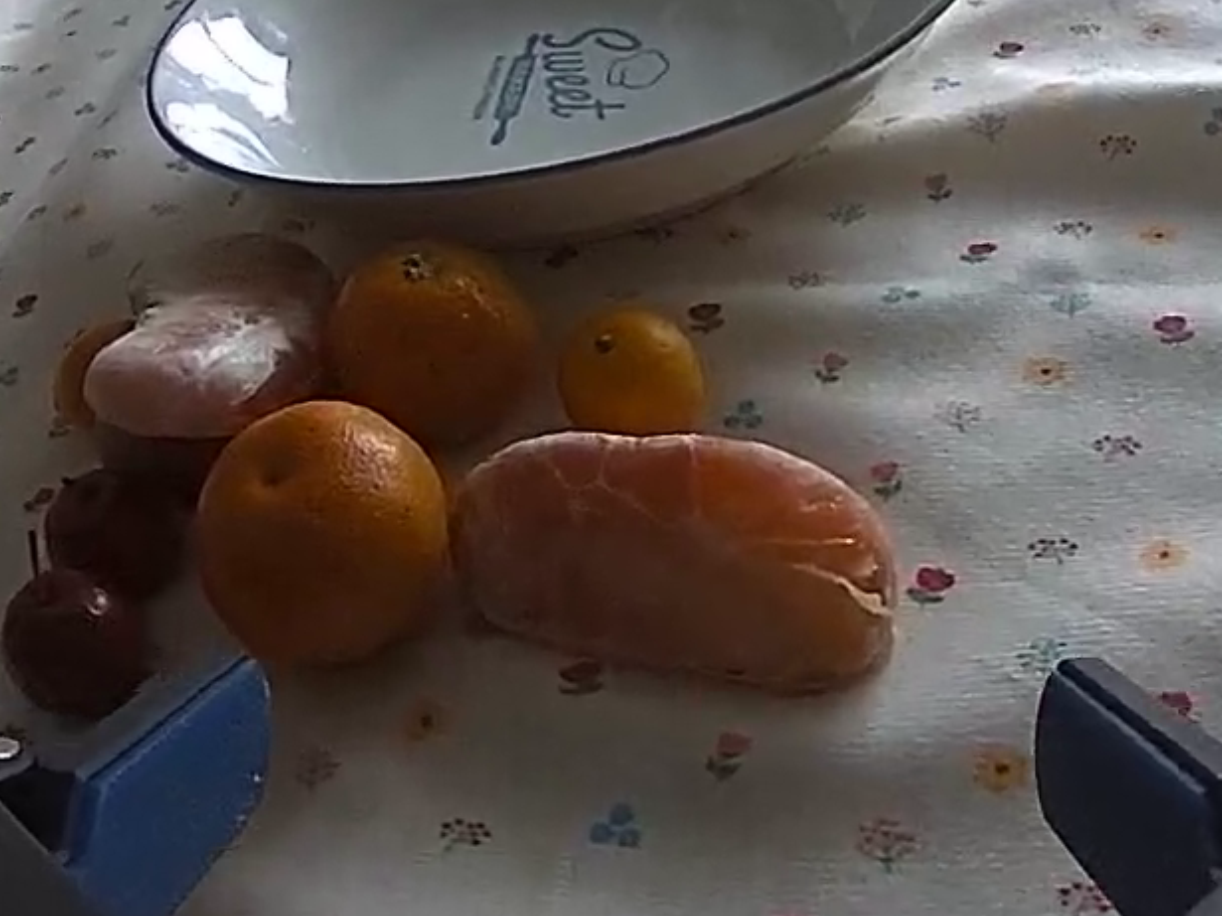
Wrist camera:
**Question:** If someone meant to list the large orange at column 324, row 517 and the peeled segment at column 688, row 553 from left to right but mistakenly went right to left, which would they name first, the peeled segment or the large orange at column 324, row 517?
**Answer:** The peeled segment

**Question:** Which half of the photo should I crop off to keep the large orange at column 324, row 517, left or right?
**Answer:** Right

